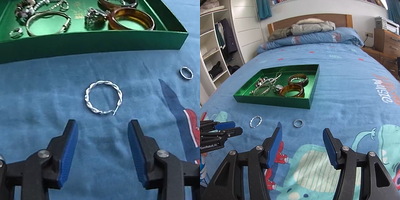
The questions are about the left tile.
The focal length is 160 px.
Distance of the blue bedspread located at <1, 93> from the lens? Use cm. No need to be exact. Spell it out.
Sixteen centimetres.
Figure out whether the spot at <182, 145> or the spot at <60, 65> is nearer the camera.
The spot at <182, 145>.
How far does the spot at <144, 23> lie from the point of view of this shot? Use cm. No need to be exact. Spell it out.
Twenty-three centimetres.
